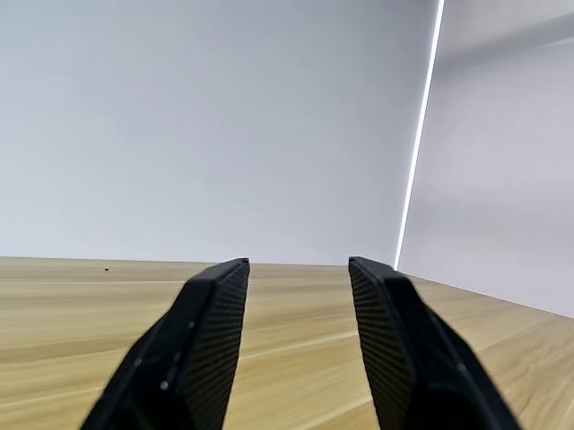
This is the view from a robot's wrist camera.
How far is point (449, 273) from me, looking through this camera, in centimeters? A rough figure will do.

91

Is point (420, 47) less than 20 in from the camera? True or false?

False.

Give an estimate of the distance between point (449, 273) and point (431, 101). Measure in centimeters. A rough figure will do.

62

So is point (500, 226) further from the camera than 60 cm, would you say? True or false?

True.

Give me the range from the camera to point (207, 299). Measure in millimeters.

67

